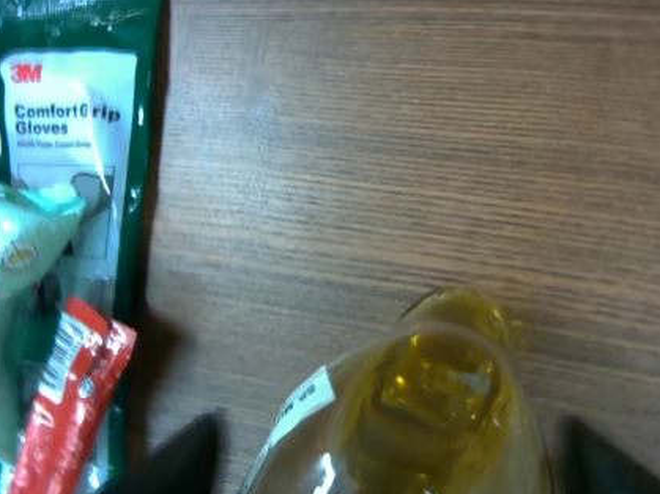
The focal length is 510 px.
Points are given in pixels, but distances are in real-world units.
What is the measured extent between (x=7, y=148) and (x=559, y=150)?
0.23 meters

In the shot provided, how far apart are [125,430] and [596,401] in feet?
0.63

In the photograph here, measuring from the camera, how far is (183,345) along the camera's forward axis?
22.6cm

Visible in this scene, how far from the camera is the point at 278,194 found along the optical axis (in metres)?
0.21

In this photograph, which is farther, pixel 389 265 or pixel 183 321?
pixel 183 321

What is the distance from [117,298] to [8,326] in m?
0.04

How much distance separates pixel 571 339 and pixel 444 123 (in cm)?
9.3

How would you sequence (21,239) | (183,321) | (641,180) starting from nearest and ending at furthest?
1. (641,180)
2. (21,239)
3. (183,321)

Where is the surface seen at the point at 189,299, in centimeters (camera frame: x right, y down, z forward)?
(-5.8, 2.2, 22.5)

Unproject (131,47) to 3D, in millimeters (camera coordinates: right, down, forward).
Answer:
(-83, -85, 228)

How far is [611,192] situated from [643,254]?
25mm

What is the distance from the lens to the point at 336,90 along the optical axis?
0.21 m

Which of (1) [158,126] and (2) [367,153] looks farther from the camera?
(1) [158,126]

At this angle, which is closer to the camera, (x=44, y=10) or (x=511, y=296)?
(x=511, y=296)

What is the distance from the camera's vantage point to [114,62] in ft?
0.75

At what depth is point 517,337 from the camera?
0.18 meters

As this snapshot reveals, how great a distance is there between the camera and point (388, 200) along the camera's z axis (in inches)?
7.83

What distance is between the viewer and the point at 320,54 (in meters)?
0.21

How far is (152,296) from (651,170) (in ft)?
0.68

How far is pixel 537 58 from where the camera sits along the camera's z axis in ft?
0.60

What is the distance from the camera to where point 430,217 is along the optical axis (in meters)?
0.19

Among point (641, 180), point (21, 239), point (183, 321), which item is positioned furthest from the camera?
point (183, 321)

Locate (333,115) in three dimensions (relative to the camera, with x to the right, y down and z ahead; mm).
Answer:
(2, -53, 206)
